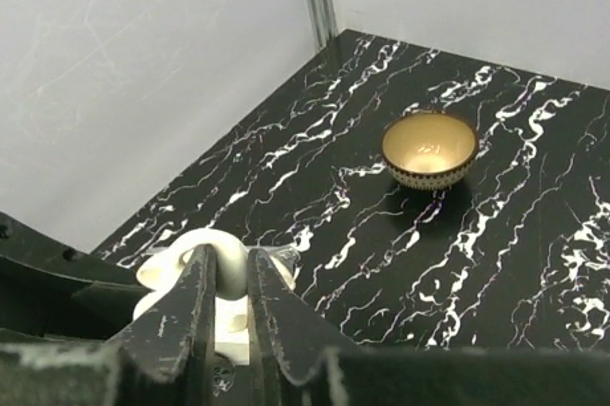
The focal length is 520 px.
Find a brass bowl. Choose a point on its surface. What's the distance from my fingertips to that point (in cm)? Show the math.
Where the fingertips would meet: at (232, 260), depth ≈ 14.9 cm
Brass bowl: at (428, 147), depth ≈ 64.8 cm
Ahead = object depth - fingertip depth = 64.8 - 14.9 = 49.9 cm
Right of the fingertips ≈ 24.0 cm
Down from the fingertips ≈ -7.5 cm
Straight-line distance = √(ahead² + right² + down²) = √(49.9² + 24.0² + (-7.5)²) = 55.9 cm
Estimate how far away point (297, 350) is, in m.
0.078
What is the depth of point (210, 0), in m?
0.755
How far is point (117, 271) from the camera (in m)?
0.239
